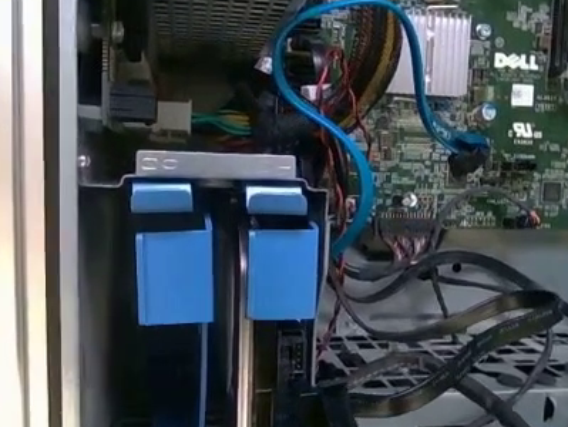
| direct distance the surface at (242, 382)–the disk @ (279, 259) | 40 mm |
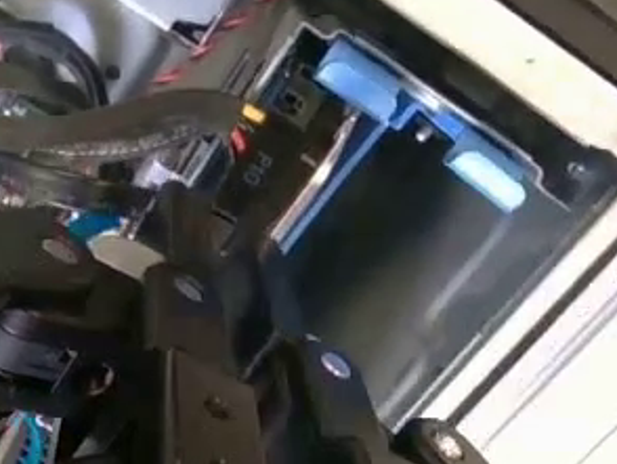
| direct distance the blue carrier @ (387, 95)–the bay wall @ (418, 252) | 85 mm |
